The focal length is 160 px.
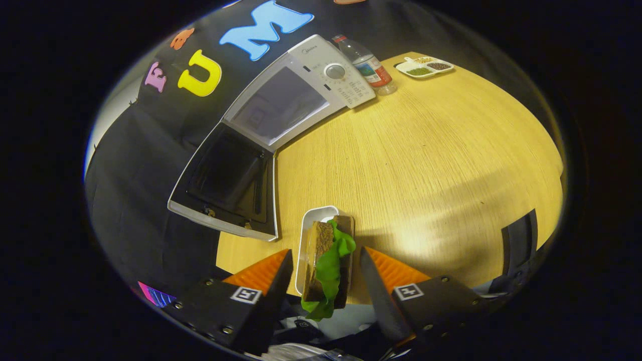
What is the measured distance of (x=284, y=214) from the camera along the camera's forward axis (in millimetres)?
380

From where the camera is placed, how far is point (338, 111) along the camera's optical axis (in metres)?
0.395

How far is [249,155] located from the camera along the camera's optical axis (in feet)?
1.355

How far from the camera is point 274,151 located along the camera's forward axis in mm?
513

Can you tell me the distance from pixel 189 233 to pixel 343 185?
1040 millimetres

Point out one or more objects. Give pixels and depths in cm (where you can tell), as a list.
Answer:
- small dish [426, 66]
- bottle [368, 64]
- microwave [296, 95]: 34.2 cm
- sandwich [326, 260]

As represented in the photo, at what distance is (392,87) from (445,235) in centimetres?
36.2

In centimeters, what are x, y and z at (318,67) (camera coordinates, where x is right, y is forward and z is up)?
(-1.4, 24.5, 27.3)

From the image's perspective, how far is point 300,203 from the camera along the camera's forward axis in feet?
1.170

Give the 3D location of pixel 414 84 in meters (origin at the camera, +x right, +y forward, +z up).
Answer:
(0.207, 0.271, 0.275)

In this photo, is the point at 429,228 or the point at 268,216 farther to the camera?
the point at 268,216

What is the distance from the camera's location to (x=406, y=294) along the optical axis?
0.198ft

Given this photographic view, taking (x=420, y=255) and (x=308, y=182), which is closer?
(x=420, y=255)

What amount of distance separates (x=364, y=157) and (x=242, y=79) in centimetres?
70.4

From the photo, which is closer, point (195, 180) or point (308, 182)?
point (195, 180)

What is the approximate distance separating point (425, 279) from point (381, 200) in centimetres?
17.2

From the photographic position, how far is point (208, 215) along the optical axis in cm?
22.2

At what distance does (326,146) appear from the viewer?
1.218 feet
